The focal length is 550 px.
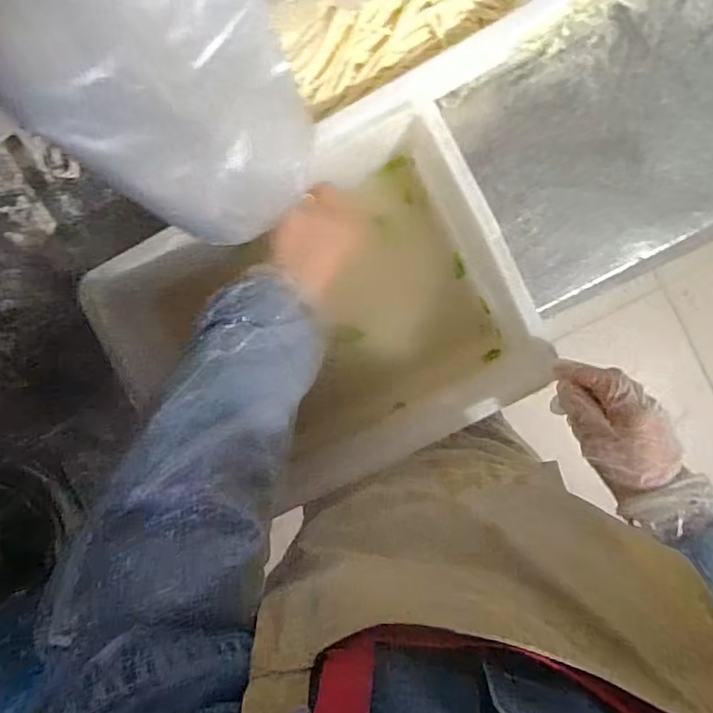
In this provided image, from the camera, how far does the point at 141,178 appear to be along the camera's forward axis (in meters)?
0.305

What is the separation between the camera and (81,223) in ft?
1.922

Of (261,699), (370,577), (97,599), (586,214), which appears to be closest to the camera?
(261,699)

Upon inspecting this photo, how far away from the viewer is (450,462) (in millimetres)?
514

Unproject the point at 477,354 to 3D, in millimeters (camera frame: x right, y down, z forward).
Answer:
(121, -2, 551)

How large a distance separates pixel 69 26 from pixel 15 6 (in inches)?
0.94

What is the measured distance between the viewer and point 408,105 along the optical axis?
18.04 inches

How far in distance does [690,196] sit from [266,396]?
1.530 ft

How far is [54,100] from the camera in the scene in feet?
0.774

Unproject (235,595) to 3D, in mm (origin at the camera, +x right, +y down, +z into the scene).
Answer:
(-60, 118, 271)

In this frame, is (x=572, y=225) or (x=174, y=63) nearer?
(x=174, y=63)

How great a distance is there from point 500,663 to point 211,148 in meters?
0.310

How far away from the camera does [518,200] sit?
0.554 meters

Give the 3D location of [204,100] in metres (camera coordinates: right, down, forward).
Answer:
(-0.083, -0.139, 0.299)

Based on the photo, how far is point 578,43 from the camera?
1.753 feet

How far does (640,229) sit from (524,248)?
0.115 m

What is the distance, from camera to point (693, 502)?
0.375m

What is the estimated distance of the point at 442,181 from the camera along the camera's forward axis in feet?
1.674

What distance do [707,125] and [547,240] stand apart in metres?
0.179

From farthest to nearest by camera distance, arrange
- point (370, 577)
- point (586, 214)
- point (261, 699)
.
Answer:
point (586, 214) → point (370, 577) → point (261, 699)

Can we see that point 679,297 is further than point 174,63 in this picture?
Yes

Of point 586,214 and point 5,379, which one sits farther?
point 586,214

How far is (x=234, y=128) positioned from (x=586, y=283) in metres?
0.385
